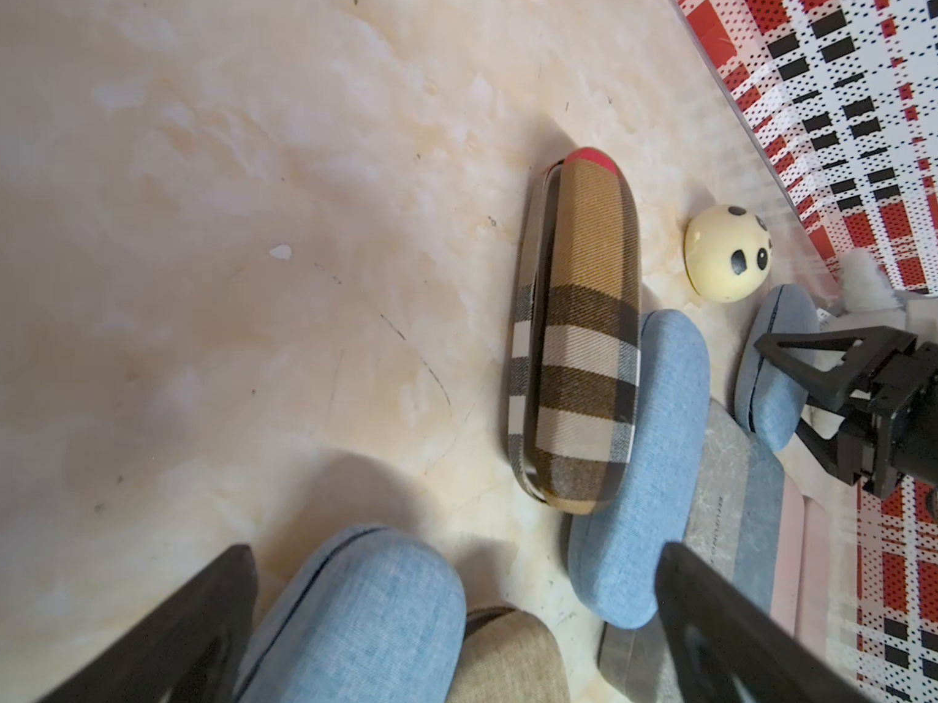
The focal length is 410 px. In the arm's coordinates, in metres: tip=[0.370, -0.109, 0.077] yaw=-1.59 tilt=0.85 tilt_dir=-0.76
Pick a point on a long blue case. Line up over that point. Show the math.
Long blue case: pixel (369, 606)
Spot straight below the gripper: (365, 517)
Gap right in the picture ≈ -0.005 m
Gap up in the picture ≈ -0.019 m
Picture right, in the arm's axes = (cos(yaw), sin(yaw)) = (cos(-1.59), sin(-1.59)) = (-0.019, -1.000)
Picture up, in the arm's axes = (-sin(yaw), cos(yaw)) = (1.000, -0.019)
Move = gap right · picture right + gap up · picture up = -0.005 · (-0.019, -1.000) + (-0.019) · (1.000, -0.019) = (-0.019, 0.005) m
New position = tip + move = (0.370, -0.109) + (-0.019, 0.005) = (0.351, -0.104) m
Distance to move = √((-0.019)² + 0.005²) = 0.01965 m
Lined up already (within 0.02 m)? 0.01965 < 0.02, so yes
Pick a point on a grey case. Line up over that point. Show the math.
Grey case: pixel (731, 478)
Spot straight below the gripper: (365, 517)
Gap right in the picture ≈ 0.238 m
Gap up in the picture ≈ -0.016 m, ignoring height (the point only appears above the landing spot because of the viewpoint)
Picture right, in the arm's axes = (cos(yaw), sin(yaw)) = (cos(-1.59), sin(-1.59)) = (-0.019, -1.000)
Picture up, in the arm's axes = (-sin(yaw), cos(yaw)) = (1.000, -0.019)
Move = gap right · picture right + gap up · picture up = 0.238 · (-0.019, -1.000) + (-0.016) · (1.000, -0.019) = (-0.021, -0.238) m
New position = tip + move = (0.370, -0.109) + (-0.021, -0.238) = (0.349, -0.347) m
Distance to move = √((-0.021)² + (-0.238)²) = 0.239 m
Lined up already (within 0.02 m)? 0.239 ≥ 0.02, so no
